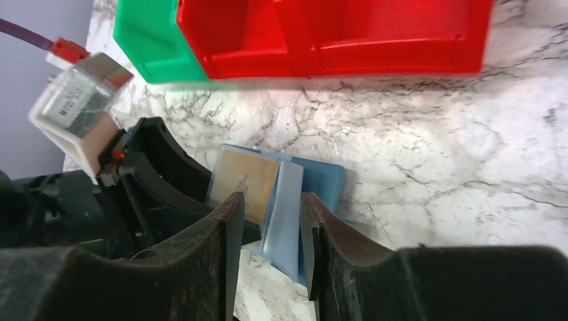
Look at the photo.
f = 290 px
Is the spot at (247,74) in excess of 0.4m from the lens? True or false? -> False
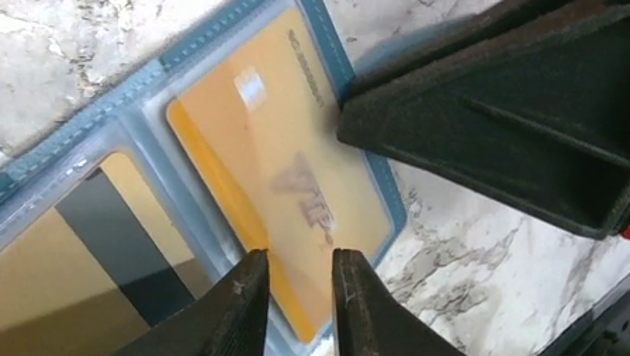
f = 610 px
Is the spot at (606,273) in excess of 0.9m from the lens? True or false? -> False
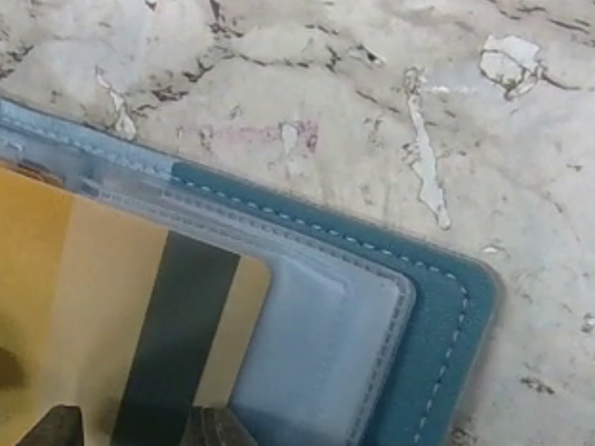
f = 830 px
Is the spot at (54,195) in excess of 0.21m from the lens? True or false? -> False
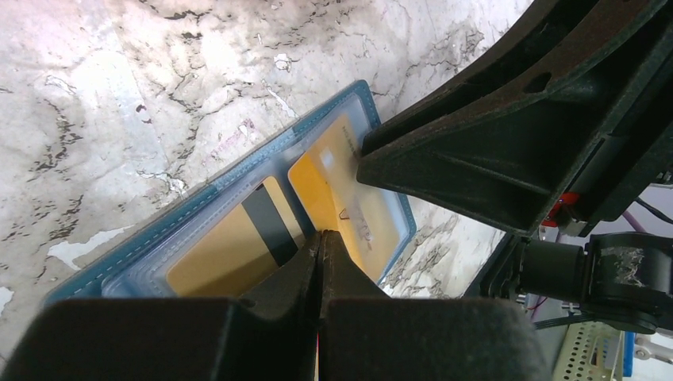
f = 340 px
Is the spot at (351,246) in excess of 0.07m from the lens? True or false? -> True
